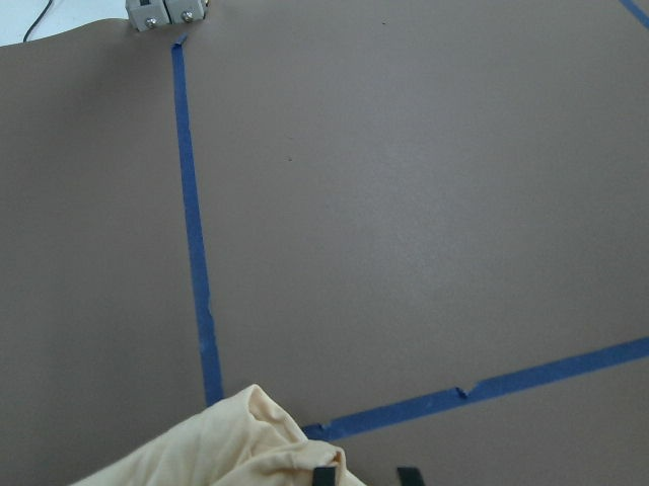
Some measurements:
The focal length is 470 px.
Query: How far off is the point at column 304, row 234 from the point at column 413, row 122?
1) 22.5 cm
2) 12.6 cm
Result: 2
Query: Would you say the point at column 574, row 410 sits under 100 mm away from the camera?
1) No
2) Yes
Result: 1
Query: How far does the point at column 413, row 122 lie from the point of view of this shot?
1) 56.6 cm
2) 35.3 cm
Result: 2
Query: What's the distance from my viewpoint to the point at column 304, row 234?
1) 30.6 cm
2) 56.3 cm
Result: 1
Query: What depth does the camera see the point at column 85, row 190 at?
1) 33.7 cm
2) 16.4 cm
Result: 1
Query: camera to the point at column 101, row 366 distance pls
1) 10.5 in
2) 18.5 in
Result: 1
